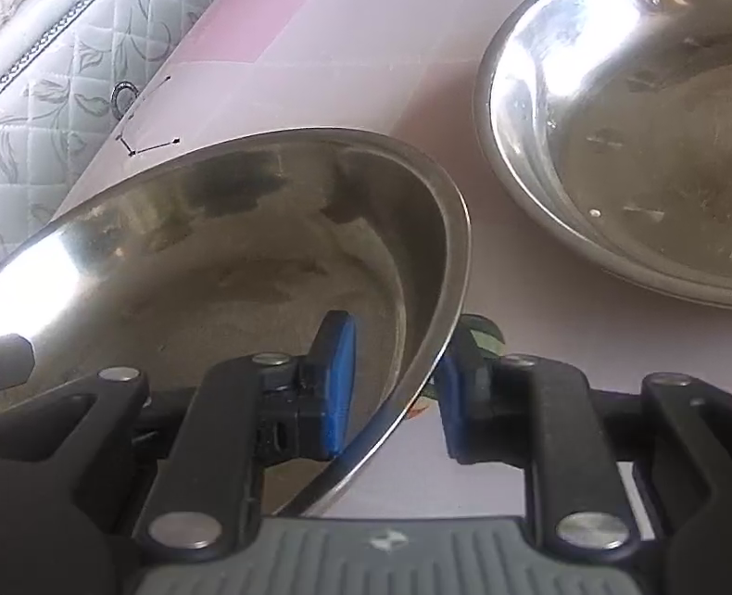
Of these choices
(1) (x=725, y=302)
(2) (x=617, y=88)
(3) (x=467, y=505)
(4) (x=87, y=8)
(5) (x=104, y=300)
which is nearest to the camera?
(1) (x=725, y=302)

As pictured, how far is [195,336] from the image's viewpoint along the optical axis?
8.08 inches

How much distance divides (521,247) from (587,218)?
2.4cm

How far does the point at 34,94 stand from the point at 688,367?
616 mm

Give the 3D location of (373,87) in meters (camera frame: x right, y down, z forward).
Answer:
(0.003, -0.096, 0.308)

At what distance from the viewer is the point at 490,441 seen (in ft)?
0.325

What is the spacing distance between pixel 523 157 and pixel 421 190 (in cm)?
5.8

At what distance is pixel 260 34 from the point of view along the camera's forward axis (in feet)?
1.231

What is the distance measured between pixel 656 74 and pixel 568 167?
0.204 feet

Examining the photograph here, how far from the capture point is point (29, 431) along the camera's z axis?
8.0cm

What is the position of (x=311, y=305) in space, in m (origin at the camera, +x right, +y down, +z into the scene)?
(-0.015, 0.002, 0.195)

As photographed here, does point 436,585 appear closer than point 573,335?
Yes

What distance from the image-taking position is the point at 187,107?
347mm

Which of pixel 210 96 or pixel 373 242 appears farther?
pixel 210 96

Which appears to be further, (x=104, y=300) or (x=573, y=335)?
(x=104, y=300)

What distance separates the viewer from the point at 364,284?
0.187 m

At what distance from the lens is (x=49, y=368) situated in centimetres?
21.3

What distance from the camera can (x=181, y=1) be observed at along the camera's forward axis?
2.450 feet

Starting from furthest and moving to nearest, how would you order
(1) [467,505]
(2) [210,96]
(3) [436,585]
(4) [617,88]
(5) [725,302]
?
1. (2) [210,96]
2. (4) [617,88]
3. (1) [467,505]
4. (5) [725,302]
5. (3) [436,585]

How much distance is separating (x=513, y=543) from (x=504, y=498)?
0.393 feet

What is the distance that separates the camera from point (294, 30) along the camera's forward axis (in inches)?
14.43

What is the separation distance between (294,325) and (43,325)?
0.093 m

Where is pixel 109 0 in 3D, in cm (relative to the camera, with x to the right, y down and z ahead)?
(-27.7, -30.4, 65.0)
